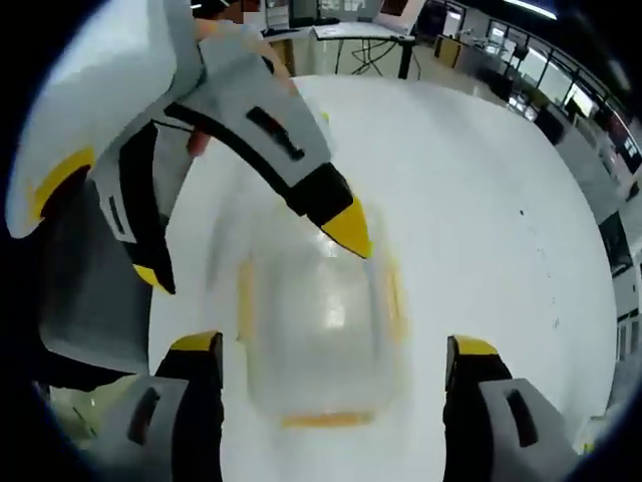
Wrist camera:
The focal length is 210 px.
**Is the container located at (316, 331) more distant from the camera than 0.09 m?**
Yep

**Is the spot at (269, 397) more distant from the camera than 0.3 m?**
Nope

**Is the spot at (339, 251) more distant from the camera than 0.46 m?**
Nope

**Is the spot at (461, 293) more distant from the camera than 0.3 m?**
Nope

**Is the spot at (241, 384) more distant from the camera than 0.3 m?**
Nope

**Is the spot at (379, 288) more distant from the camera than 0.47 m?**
Nope

